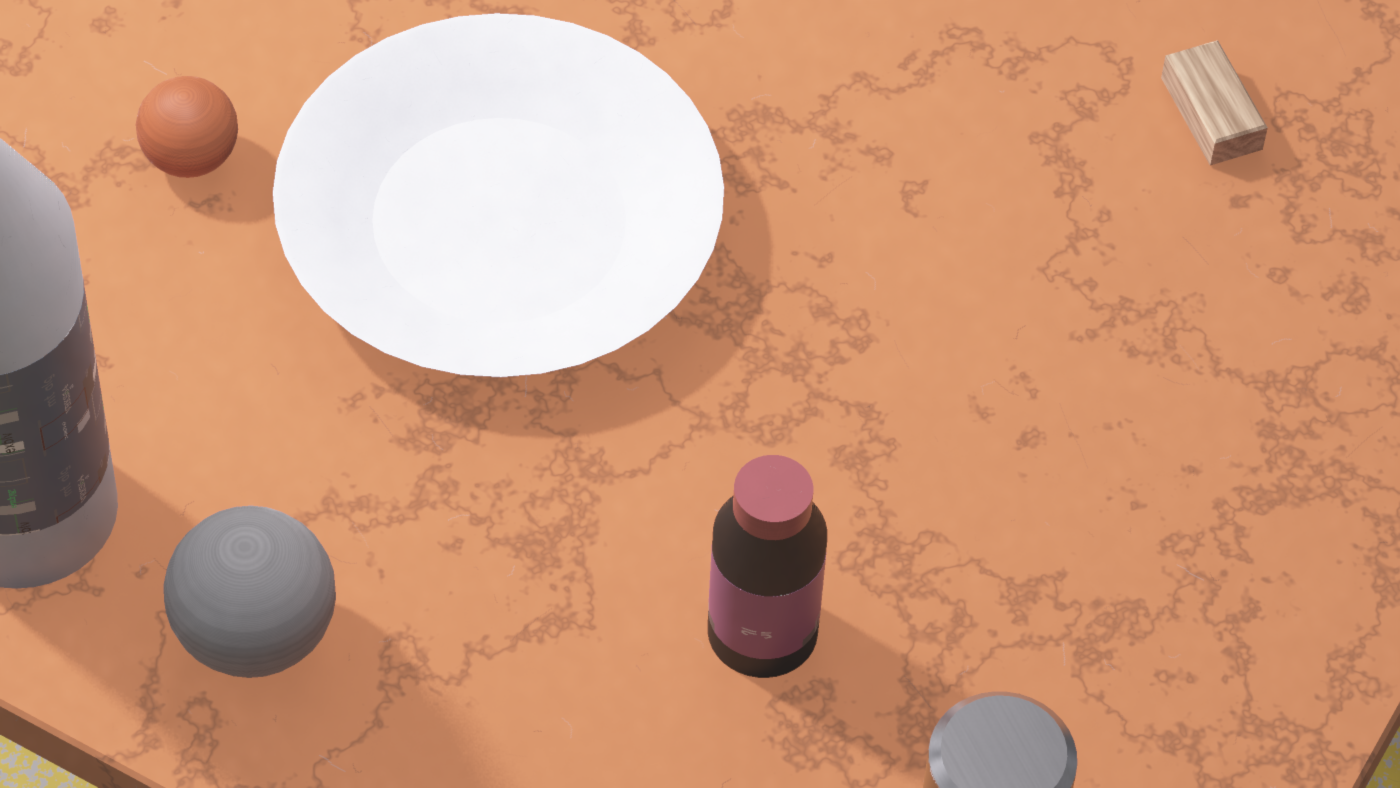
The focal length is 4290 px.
If I drew a straight line from the ball @ (187, 126) to the plate @ (498, 195), how long would it be? In m, please. Reply in plain English.
Answer:
Straight-line distance, the ball @ (187, 126) to the plate @ (498, 195): 0.13 m.
Find the real distance, not the image one, between the block @ (1214, 102) and pixel (349, 738). In m, please. Reply in plain English.
Answer:
Measured point to point, the block @ (1214, 102) and pixel (349, 738) are 0.47 m apart.
Check: the block @ (1214, 102) nearer than 0.8 m to camera?
Answer:
no
How far is pixel (623, 146) from pixel (500, 102)? In m, please. Reply in plain English.
Answer:
Taking depth into account, pixel (623, 146) and pixel (500, 102) are 0.06 m apart.
